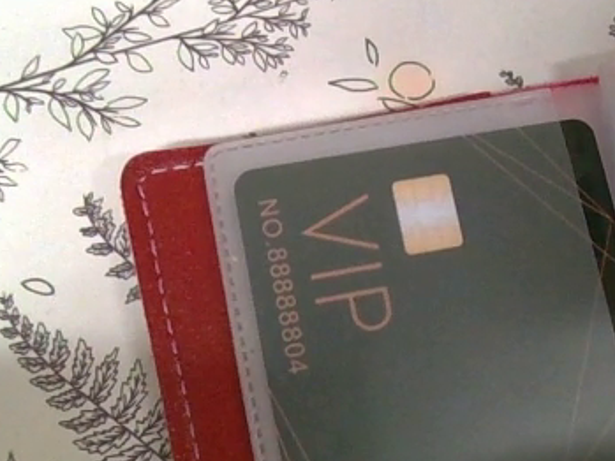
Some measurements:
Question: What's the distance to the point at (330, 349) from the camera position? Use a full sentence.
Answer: The point at (330, 349) lies at roughly 9.4 cm from the camera.

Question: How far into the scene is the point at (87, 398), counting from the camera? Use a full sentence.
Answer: The camera sees the point at (87, 398) at a depth of 10.6 cm.

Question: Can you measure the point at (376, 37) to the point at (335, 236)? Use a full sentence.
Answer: The 3D distance between the point at (376, 37) and the point at (335, 236) comes to 4.0 cm.

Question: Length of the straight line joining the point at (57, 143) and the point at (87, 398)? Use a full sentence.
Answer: The estimated distance from the point at (87, 398) to the point at (57, 143) is 4.2 cm.

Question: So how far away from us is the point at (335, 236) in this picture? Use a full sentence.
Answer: The range from the camera to the point at (335, 236) is 9.9 cm.

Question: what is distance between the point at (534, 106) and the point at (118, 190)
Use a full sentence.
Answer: The 3D distance between the point at (534, 106) and the point at (118, 190) comes to 6.7 cm.

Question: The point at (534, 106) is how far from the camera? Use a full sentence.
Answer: The estimated depth of the point at (534, 106) from the camera is 10.3 cm.

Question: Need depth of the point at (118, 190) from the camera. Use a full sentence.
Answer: In this image, the depth of the point at (118, 190) is roughly 11.6 cm.

